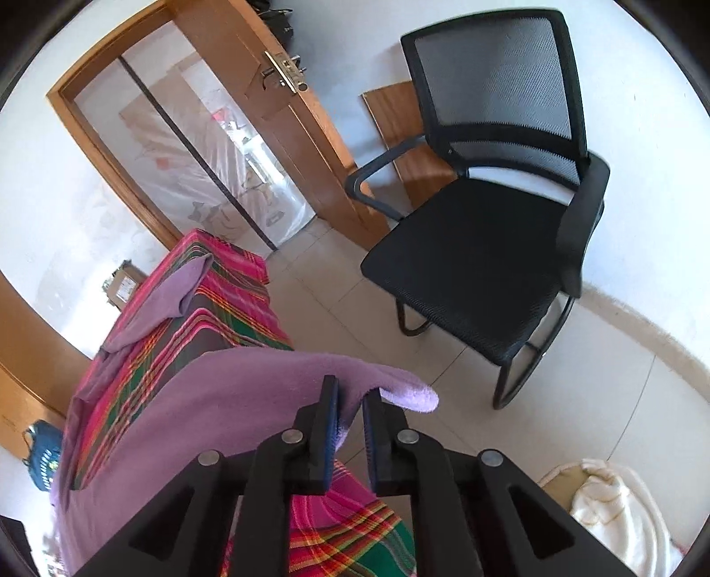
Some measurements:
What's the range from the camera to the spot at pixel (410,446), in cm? 7.3 cm from the camera.
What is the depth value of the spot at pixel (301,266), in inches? The camera is 59.8 in from the spot at pixel (301,266).
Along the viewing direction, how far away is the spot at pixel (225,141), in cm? Estimated at 129.3 cm.
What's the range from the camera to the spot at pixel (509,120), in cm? I'd estimate 40.2 cm.
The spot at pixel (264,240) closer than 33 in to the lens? No.
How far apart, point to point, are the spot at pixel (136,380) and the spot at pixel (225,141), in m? approx 1.633 m
